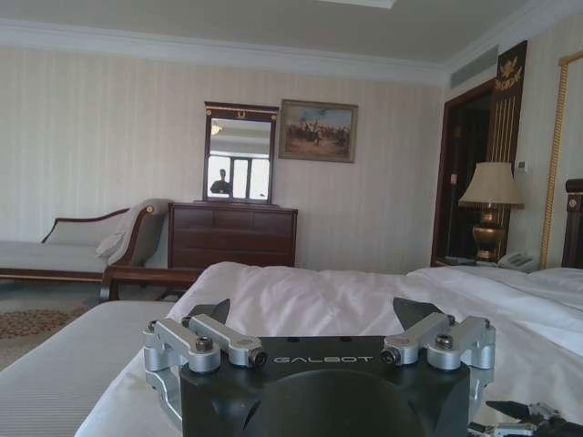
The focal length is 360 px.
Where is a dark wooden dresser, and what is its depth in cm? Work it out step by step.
Pixel: (209, 232)
Edges: (168, 237), (294, 237)
Size in the image = 294 - 168 = 126 px
True size ≈ 113.4 cm
Distance from the camera = focal length × true size / size in the image = 360 × 113.4 / 126 = 324.0 cm
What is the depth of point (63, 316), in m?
2.644
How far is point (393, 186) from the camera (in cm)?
390.7
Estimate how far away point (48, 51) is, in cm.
345.9
